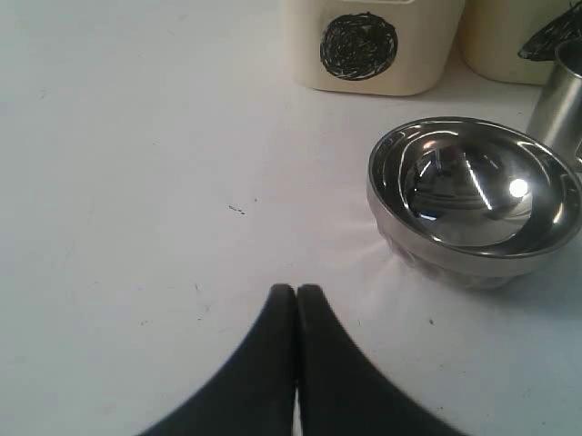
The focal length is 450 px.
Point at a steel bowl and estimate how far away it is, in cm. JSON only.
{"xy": [474, 200], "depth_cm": 27.5}
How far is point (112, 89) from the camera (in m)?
0.454
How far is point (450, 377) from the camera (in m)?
0.236
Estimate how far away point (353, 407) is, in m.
0.065
